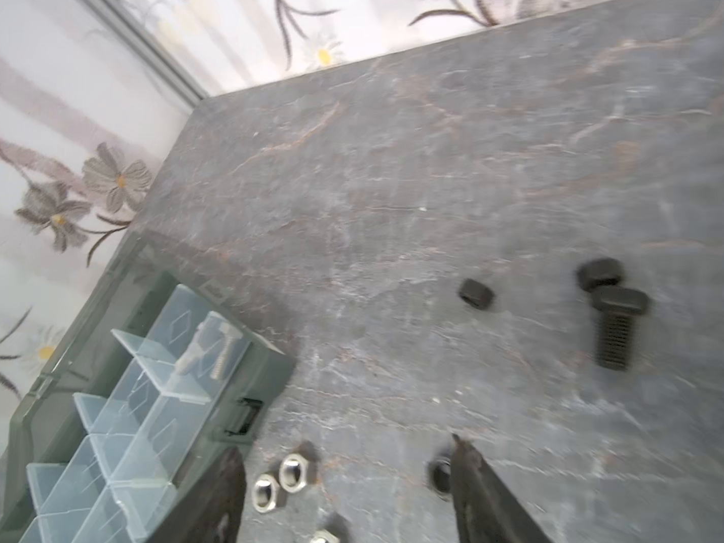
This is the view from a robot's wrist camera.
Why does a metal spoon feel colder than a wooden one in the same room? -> Metal conducts heat away from your hand faster than wood does.
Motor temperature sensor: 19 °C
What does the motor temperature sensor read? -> 19 °C
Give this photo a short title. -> Nuts and bolts beside an organizer box
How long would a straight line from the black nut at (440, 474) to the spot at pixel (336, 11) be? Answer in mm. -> 479 millimetres
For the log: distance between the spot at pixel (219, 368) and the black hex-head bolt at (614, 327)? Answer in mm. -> 293 millimetres
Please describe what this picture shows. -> Dark gripper fingers reach over a grey marbled surface with scattered black and silver nuts and bolts, next to an open box with clear compartments.
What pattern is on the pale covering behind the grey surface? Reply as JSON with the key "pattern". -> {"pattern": "floral"}
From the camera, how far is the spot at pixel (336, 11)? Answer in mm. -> 427 millimetres
